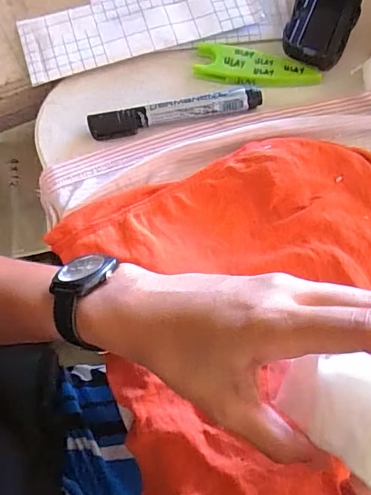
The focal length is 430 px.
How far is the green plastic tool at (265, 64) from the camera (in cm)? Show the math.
Edge pixels: (196, 52), (322, 76)
Real span across the view ≈ 10.8 cm
Apparent span = √((322 − 196)² + (76 − 52)²) = 128 px
Distance = focal length × real span / apparent span = 430 × 10.8 / 128 = 36.3 cm
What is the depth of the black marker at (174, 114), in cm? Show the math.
Edge pixels: (88, 129), (262, 97)
Real span across the view ≈ 13.9 cm
Apparent span = √((262 − 88)² + (129 − 97)²) = 177 px
Distance = focal length × real span / apparent span = 430 × 13.9 / 177 = 33.8 cm
